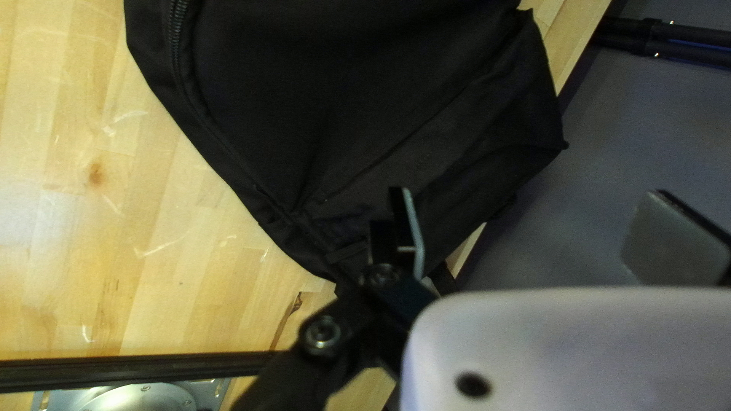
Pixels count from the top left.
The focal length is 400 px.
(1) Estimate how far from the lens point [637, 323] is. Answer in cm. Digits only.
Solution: 7.3
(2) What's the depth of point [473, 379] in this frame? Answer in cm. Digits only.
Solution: 6.5
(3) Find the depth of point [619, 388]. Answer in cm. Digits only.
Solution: 6.2
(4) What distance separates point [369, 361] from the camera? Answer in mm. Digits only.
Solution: 105
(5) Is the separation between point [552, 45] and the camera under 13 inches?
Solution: No.
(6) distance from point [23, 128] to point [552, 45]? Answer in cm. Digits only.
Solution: 51.7
